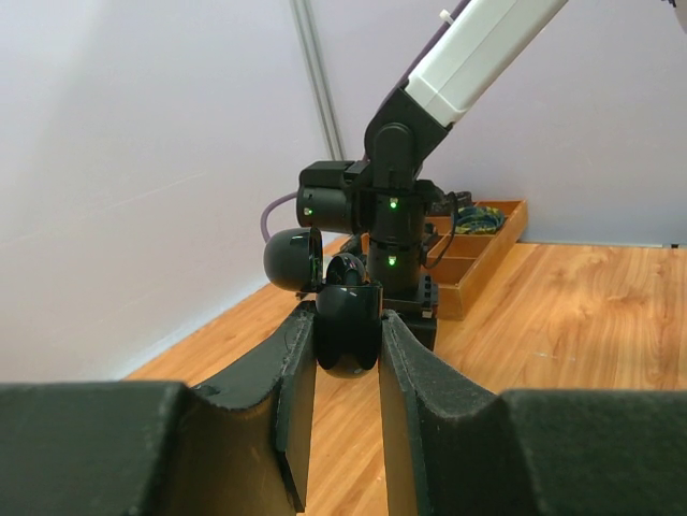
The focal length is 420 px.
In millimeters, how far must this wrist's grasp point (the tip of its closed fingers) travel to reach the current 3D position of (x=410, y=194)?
255

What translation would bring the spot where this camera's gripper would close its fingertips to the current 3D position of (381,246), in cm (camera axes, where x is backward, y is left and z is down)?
(-26.3, -3.2, -3.3)

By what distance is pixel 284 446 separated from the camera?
7.5 centimetres

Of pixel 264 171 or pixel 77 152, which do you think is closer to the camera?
pixel 77 152

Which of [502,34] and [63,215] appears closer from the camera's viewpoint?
[502,34]

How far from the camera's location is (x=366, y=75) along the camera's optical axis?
2.870ft

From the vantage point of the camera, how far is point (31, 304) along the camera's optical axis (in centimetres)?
56.0

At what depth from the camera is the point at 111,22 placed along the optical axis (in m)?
0.61

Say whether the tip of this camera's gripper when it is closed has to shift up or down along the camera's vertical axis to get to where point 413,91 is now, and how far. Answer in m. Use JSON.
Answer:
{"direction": "up", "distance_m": 0.157}

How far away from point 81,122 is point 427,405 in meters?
0.69

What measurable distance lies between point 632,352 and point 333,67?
783 mm

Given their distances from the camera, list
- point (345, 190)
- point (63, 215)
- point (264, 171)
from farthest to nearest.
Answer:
point (264, 171) > point (63, 215) > point (345, 190)

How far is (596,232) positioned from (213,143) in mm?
705

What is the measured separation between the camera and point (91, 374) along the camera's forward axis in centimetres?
62.9

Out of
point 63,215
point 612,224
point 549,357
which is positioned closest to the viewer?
point 549,357

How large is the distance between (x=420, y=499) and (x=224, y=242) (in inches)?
30.16

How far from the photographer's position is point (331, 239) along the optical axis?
100.3 centimetres

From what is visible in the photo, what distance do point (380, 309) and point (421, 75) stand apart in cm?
27.3

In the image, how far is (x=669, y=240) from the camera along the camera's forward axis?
67.7cm

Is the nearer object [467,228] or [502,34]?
[502,34]

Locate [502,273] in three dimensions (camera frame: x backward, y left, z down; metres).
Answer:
(-0.647, -0.236, 0.018)

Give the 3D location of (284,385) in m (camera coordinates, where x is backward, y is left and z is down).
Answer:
(-0.079, 0.012, 0.023)

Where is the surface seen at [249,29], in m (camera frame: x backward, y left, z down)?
(-0.795, 0.192, -0.444)

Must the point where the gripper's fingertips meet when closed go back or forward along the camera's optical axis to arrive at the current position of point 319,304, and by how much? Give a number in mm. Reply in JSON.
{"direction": "back", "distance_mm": 26}

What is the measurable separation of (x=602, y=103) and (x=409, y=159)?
1.589 feet

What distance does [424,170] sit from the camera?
88.9 cm

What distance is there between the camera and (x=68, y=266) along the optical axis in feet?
1.94
